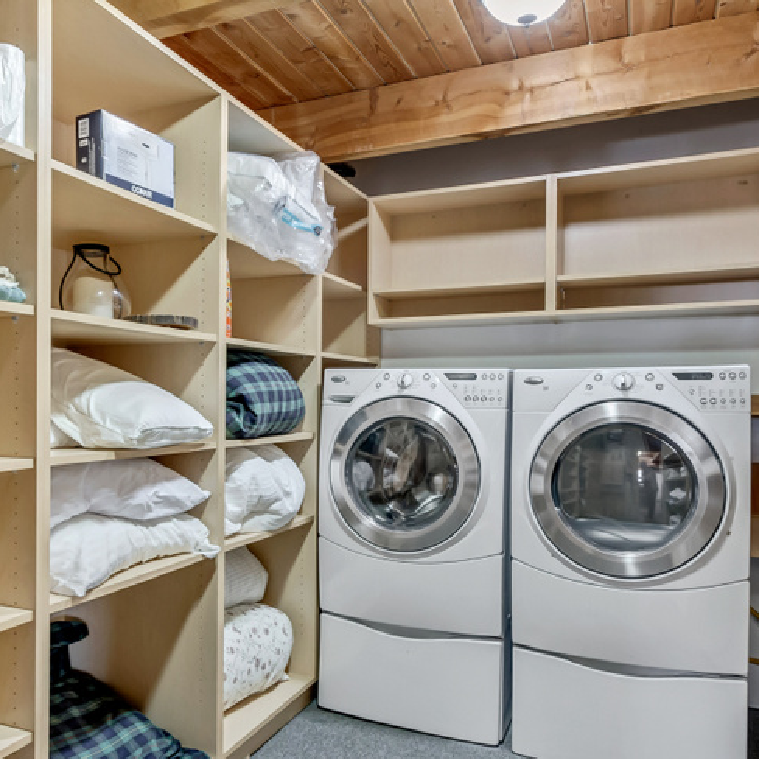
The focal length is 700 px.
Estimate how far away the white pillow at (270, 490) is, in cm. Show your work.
Opposite edges: (265, 445), (265, 531)
Physical span ≈ 27.9 cm
Span in the image = 531 − 445 = 86 px
Depth = focal length × physical span / span in the image = 700 × 27.9 / 86 = 227.1 cm
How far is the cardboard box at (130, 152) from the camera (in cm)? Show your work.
Opposite edges: (75, 132), (174, 176)
Physical span ≈ 27.3 cm
Span in the image = √((174 − 75)² + (176 − 132)²) = 108 px
Depth = focal length × physical span / span in the image = 700 × 27.3 / 108 = 176.9 cm
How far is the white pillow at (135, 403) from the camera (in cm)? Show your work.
Opposite edges: (50, 419), (210, 423)
Physical span ≈ 38.3 cm
Span in the image = √((210 − 50)² + (423 − 419)²) = 160 px
Depth = focal length × physical span / span in the image = 700 × 38.3 / 160 = 167.6 cm
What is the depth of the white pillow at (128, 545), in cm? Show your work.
Opposite edges: (49, 576), (208, 529)
Physical span ≈ 39.1 cm
Span in the image = √((208 − 49)² + (576 − 529)²) = 166 px
Depth = focal length × physical span / span in the image = 700 × 39.1 / 166 = 164.9 cm
